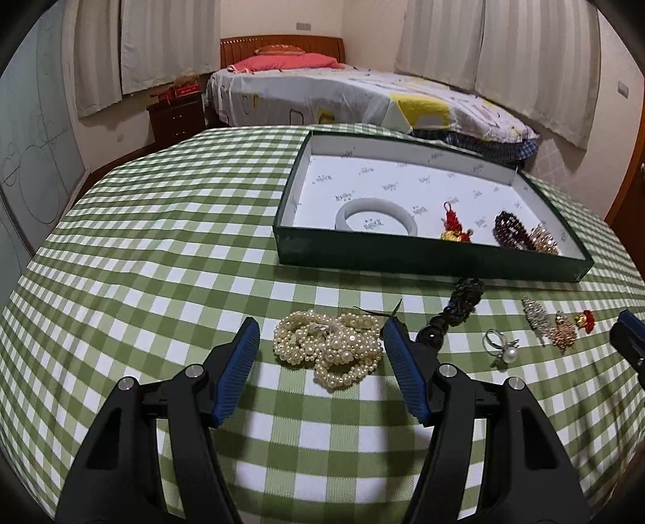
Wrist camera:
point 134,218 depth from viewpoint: 21.8 centimetres
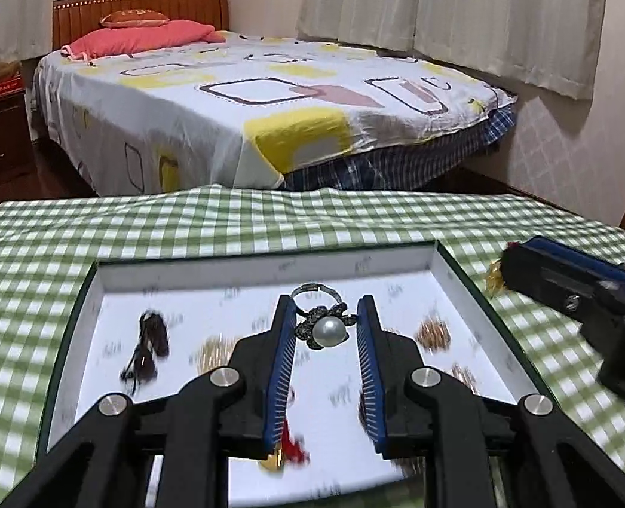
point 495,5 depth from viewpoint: 117.2 centimetres
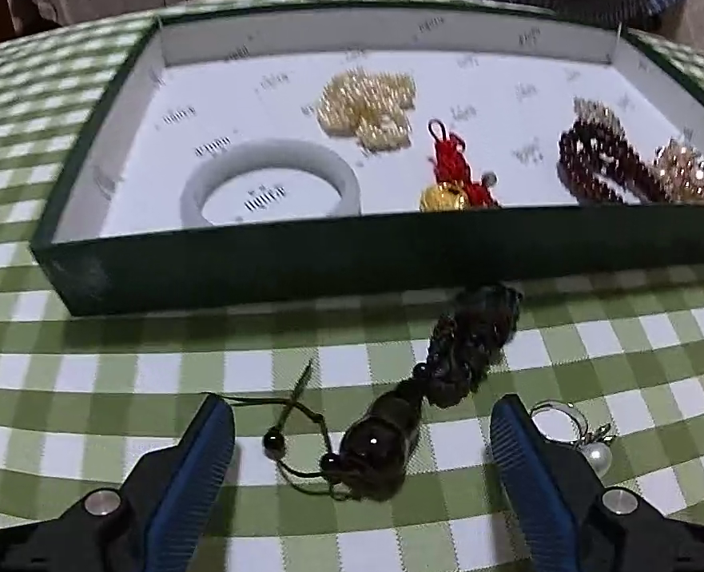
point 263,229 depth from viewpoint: 13.3 centimetres
